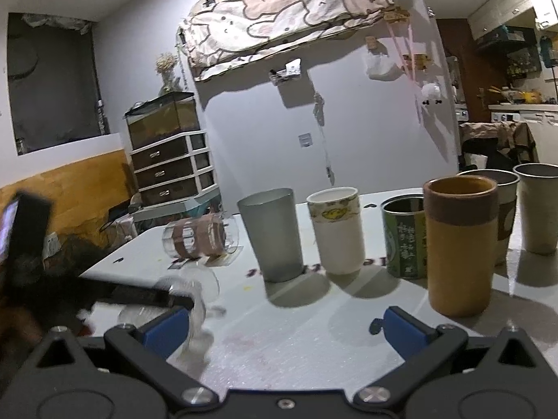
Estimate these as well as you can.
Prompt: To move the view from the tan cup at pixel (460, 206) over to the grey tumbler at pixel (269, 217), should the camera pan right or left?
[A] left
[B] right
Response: A

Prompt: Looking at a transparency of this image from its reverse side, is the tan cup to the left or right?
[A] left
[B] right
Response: A

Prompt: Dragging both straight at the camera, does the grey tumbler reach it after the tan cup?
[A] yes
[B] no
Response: A

